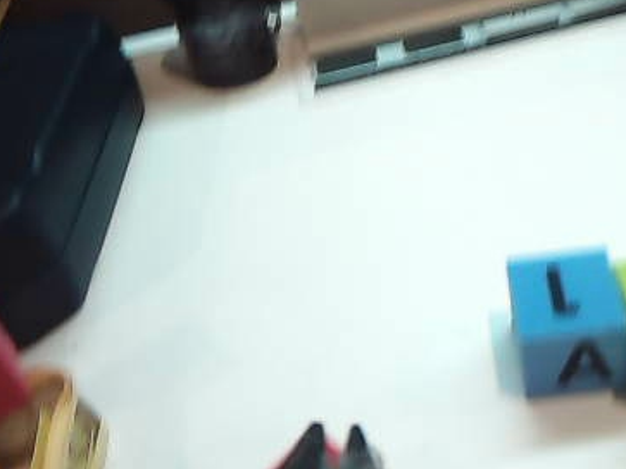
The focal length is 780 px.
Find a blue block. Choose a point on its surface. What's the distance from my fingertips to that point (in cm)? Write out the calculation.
Where the fingertips would meet: pixel (333, 455), depth ~ 9.5 cm
Blue block: pixel (569, 311), depth ~ 35.7 cm
Forward = object depth - fingertip depth = 35.7 - 9.5 = 26.2 cm
Right of the fingertips ~ 8.2 cm
Down from the fingertips ~ 3.9 cm
Straight-line distance = sqrt(forward**2 + right**2 + down**2) = sqrt(26.2**2 + 8.2**2 + 3.9**2) = 27.7 cm
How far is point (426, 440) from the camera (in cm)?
37.4
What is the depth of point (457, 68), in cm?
63.7
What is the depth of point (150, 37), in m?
0.746
